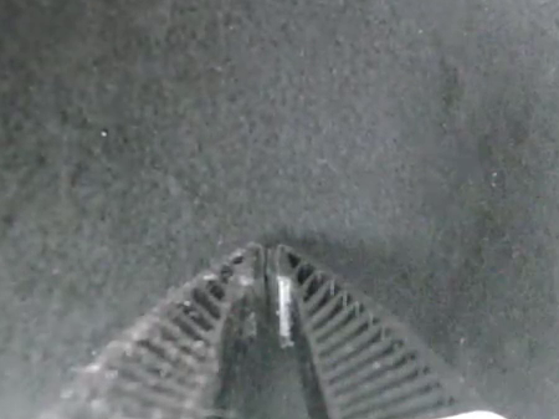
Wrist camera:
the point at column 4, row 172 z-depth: 12.2 cm.
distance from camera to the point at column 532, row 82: 14.4 cm.
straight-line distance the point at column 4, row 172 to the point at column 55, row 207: 1.2 cm.
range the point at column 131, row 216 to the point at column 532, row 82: 10.7 cm.
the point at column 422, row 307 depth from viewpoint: 13.8 cm.
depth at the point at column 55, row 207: 12.4 cm.
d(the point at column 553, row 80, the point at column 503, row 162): 2.8 cm.
